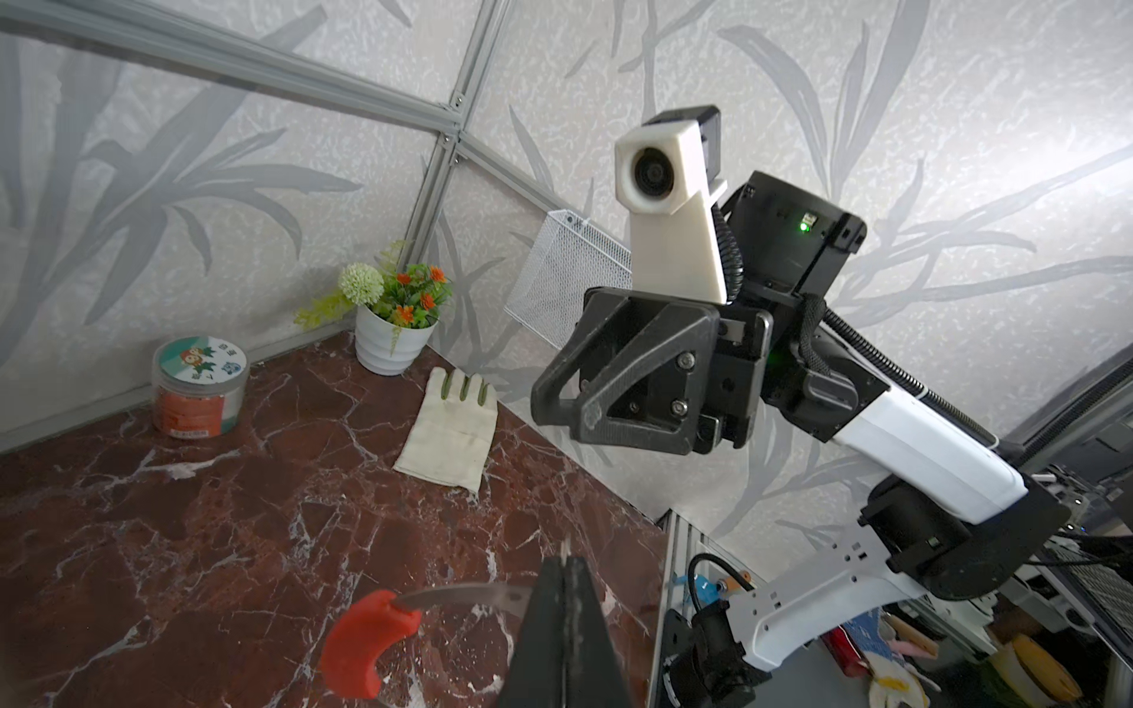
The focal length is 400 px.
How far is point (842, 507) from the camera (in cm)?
72.4
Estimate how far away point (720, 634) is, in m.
0.479
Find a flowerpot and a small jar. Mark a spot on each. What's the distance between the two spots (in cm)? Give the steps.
Flowerpot: pixel (387, 350), depth ≈ 65.9 cm
Small jar: pixel (198, 364), depth ≈ 45.1 cm
Gap in the image plane ≈ 12.4 cm
Depth gap = 65.9 - 45.1 = 20.8 cm
Straight-line distance = √(gap in the image plane² + depth gap²) = √(12.4² + 20.8²) = 24.2 cm
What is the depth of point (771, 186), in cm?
23.0
